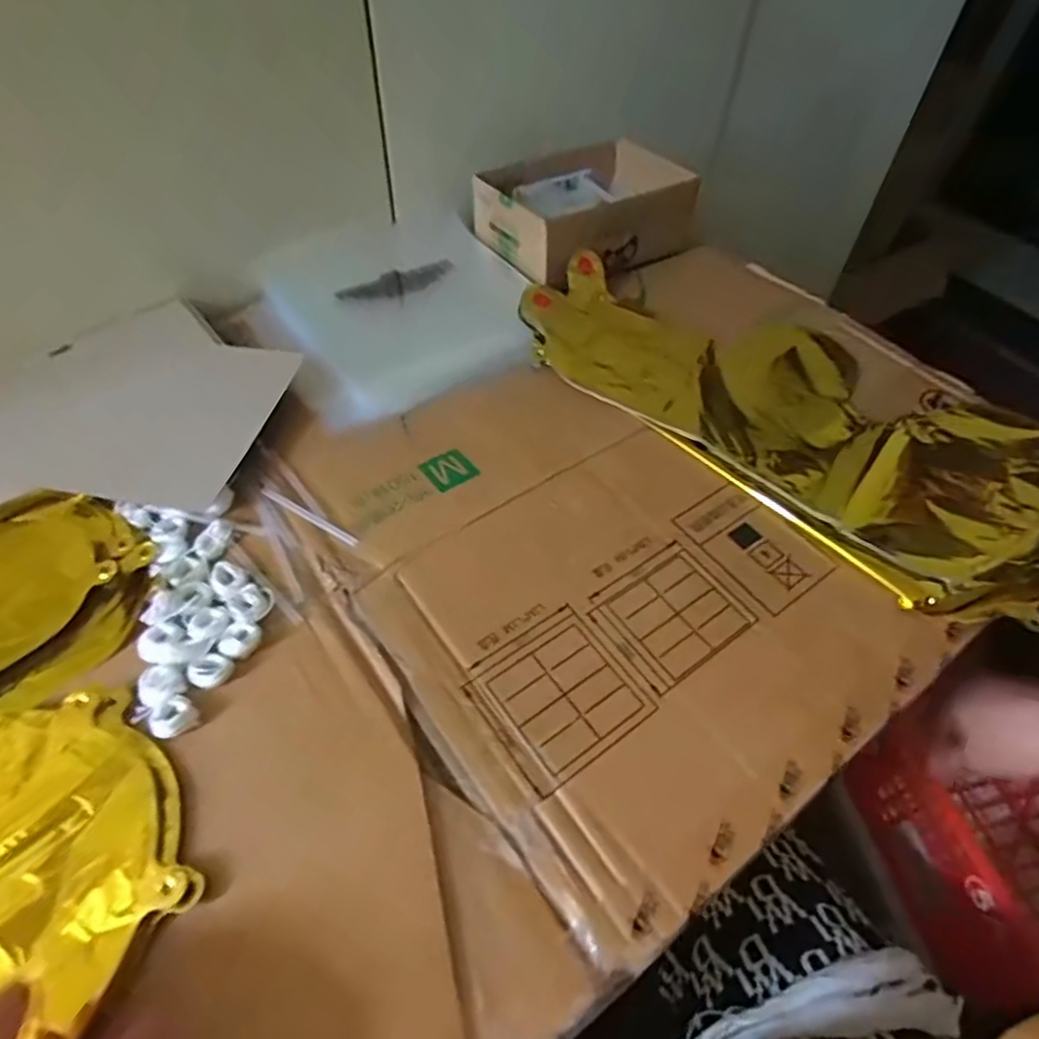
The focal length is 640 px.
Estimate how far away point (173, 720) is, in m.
0.328
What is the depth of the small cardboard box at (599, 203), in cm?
64.1
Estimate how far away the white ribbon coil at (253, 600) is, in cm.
37.7
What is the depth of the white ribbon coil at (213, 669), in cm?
34.8
